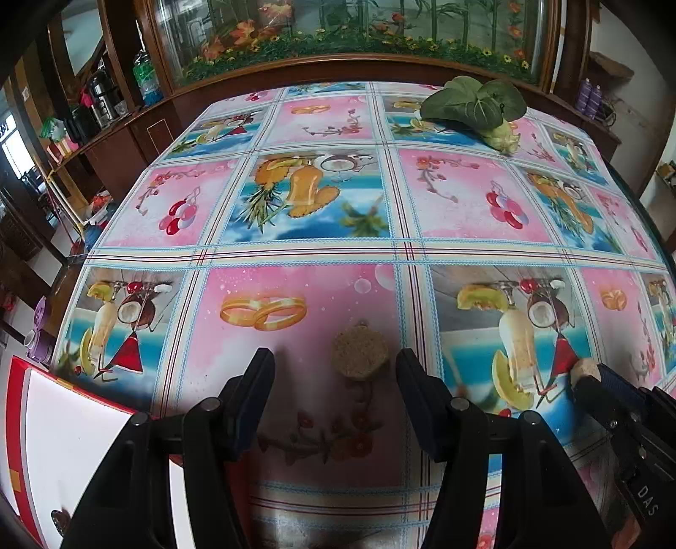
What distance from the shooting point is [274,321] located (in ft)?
0.469

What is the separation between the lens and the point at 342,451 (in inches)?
4.14

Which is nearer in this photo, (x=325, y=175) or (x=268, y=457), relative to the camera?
(x=268, y=457)

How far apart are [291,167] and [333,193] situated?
0.060 metres

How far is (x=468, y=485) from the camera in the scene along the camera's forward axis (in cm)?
4.3

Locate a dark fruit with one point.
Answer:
(59, 517)

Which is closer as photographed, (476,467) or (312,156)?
(476,467)

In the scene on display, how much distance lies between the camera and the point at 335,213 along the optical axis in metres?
0.185

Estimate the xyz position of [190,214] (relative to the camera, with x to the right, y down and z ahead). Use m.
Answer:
(-0.129, -0.064, 0.200)

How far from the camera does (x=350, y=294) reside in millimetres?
149

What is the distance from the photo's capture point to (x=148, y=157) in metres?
0.924

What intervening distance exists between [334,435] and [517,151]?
365 millimetres

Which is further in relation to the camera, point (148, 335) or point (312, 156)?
point (312, 156)

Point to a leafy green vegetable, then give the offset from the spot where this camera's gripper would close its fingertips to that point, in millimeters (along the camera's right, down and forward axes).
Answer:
[477, 105], offset (164, -243, 83)

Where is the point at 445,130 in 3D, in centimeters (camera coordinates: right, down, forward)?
(13.8, -19.4, 26.2)

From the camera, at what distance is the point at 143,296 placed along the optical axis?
0.157 m

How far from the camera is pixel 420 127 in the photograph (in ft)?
0.874

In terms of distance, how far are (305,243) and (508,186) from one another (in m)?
0.203

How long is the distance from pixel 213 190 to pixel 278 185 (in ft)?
0.219

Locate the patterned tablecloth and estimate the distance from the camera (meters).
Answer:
(320, 203), 0.192 meters

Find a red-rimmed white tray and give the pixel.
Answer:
(63, 447)
